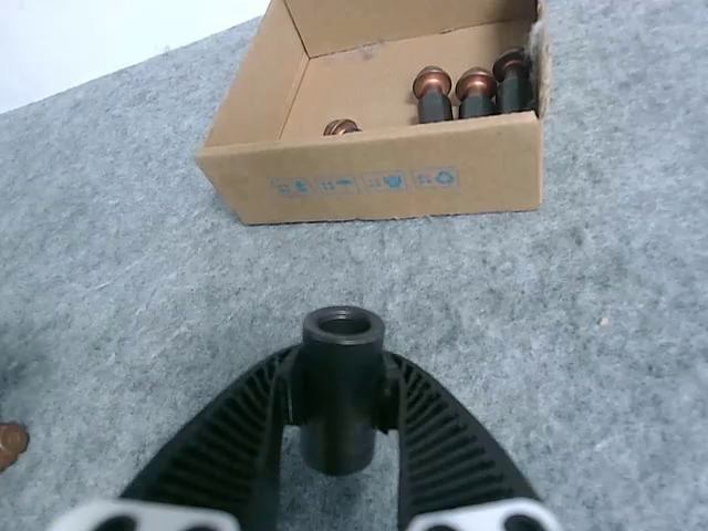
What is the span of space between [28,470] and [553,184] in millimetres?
272

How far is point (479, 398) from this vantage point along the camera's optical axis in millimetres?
180

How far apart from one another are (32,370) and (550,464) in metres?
0.257

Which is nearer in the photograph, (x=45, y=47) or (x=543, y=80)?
(x=543, y=80)

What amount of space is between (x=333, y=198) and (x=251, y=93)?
9.0cm

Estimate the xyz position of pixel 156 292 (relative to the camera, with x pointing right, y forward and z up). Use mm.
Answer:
(-112, 267, -14)

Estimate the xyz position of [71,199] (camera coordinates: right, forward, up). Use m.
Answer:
(-0.205, 0.348, 0.046)

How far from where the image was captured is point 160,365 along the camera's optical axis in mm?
237

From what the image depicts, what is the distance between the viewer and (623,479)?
0.152 m

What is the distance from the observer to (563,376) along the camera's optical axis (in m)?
0.174

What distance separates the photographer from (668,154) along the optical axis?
21.2cm

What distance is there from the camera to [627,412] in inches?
6.37

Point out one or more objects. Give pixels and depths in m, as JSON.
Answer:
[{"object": "black sleeve", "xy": [343, 416], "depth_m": 0.114}, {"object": "cardboard box", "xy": [376, 183], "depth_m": 0.222}]

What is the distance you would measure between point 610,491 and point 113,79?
1.539 feet

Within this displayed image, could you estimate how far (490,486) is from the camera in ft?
0.273

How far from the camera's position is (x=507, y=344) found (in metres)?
0.188

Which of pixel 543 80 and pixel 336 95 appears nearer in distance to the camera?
pixel 543 80

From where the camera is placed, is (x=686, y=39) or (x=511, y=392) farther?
(x=686, y=39)
